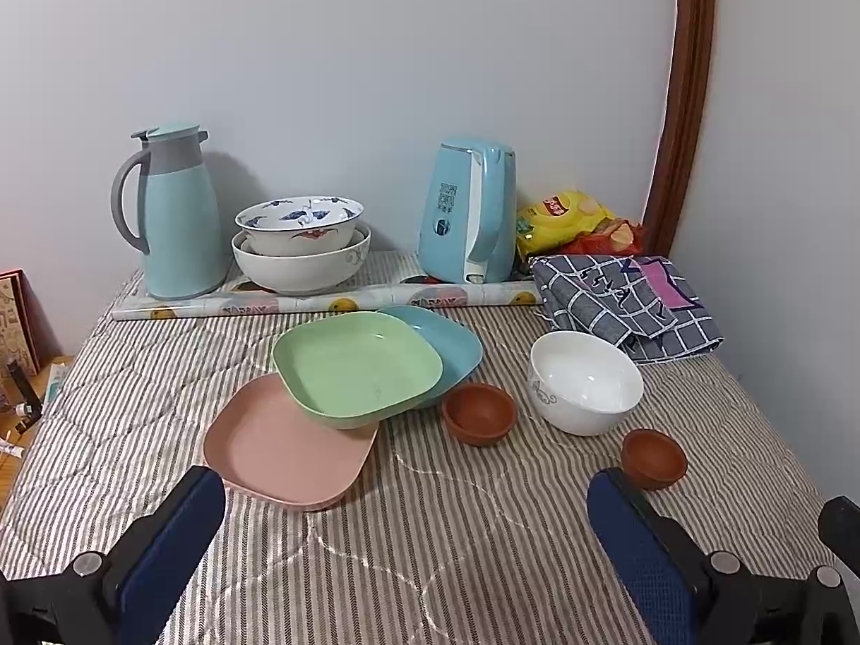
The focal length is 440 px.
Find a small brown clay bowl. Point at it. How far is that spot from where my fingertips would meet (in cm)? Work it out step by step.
Where the fingertips would meet: at (406, 460), depth: about 13.1 cm
Small brown clay bowl: at (480, 414), depth: about 41.3 cm
Ahead = object depth - fingertip depth = 41.3 - 13.1 = 28.2 cm
Right of the fingertips: about 7.1 cm
Down from the fingertips: about 3.0 cm
Distance = sqrt(ahead^2 + right^2 + down^2) = sqrt(28.2^2 + 7.1^2 + 3.0^2) = 29.2 cm
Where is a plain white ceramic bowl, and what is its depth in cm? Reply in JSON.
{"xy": [586, 382], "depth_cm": 44.0}
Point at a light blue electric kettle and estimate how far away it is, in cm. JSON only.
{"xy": [472, 213], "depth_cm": 55.0}
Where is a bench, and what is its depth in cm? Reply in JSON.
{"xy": [344, 598], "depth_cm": 26.7}
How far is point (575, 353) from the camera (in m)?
0.447
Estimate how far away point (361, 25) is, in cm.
51.0
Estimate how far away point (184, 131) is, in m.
0.456
